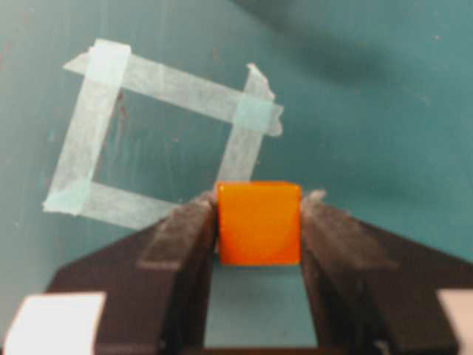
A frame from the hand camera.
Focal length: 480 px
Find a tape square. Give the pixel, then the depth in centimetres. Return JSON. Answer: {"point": [159, 148], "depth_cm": 16}
